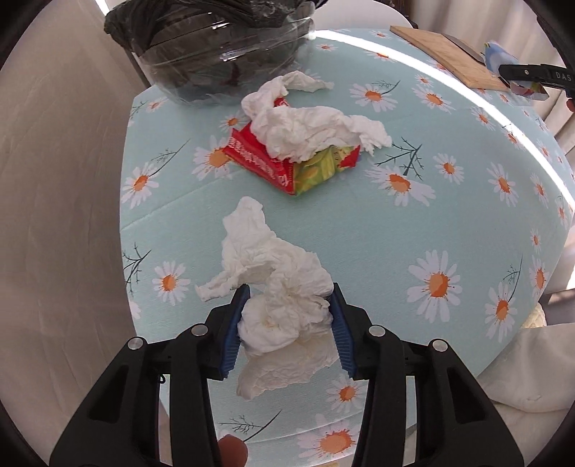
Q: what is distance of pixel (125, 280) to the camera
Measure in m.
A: Approximately 0.180 m
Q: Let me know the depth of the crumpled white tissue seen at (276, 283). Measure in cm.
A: Approximately 9.5 cm
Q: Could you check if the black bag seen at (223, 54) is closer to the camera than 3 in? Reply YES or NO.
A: NO
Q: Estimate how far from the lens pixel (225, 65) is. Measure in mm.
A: Approximately 174 mm
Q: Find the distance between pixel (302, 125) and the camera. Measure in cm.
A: Approximately 15.3 cm
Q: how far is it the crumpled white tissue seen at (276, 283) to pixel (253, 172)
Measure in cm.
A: Approximately 13.5 cm
